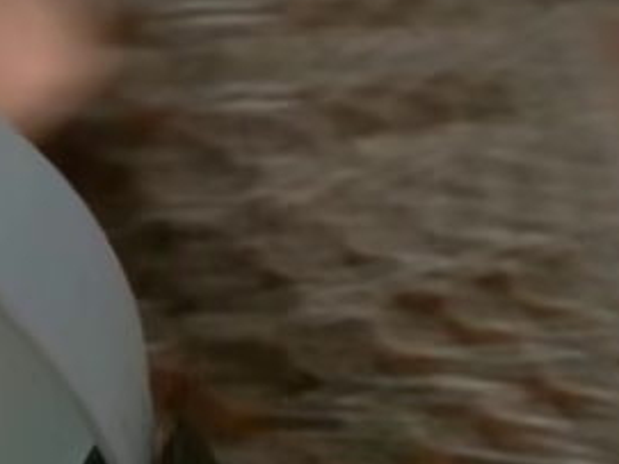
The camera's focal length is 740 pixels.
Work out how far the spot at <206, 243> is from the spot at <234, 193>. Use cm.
3.1 cm
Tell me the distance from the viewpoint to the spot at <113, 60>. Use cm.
36.2 cm
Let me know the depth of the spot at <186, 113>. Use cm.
37.7 cm
